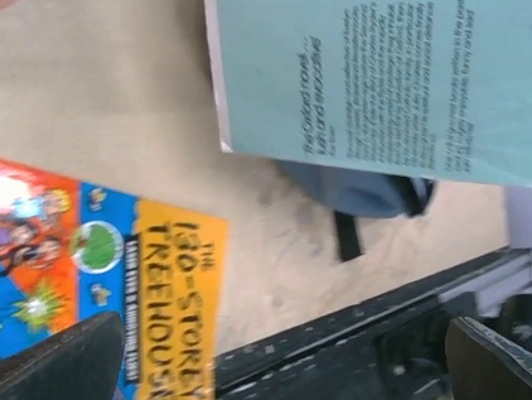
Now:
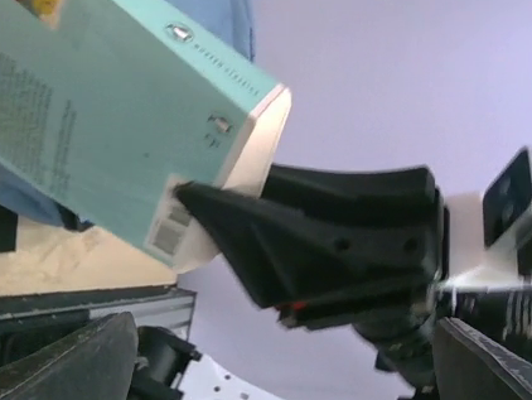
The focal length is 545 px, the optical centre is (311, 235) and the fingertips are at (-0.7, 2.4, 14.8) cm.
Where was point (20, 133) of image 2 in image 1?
[395, 104]
